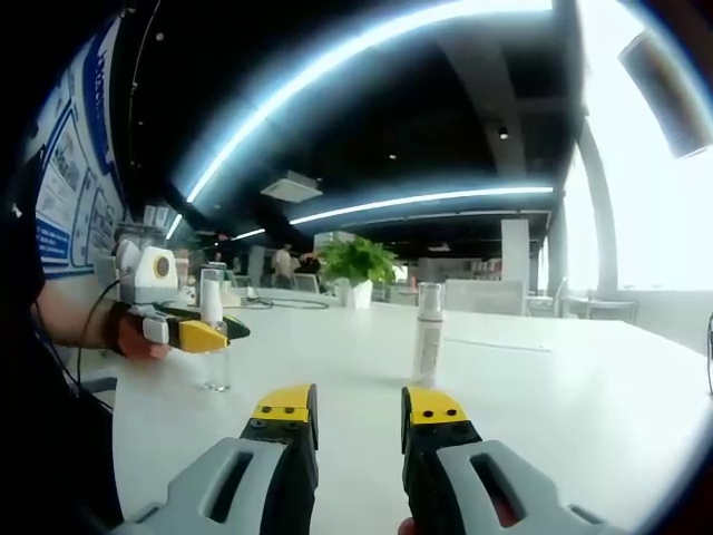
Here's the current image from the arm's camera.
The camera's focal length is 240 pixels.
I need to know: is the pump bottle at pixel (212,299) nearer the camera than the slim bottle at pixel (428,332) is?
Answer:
yes
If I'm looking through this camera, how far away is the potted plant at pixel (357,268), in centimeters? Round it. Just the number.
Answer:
96
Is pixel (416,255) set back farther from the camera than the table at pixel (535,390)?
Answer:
yes
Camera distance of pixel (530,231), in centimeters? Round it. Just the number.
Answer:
466
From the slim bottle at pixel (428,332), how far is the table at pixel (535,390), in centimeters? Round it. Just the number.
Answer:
16
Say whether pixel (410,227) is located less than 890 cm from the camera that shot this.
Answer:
yes
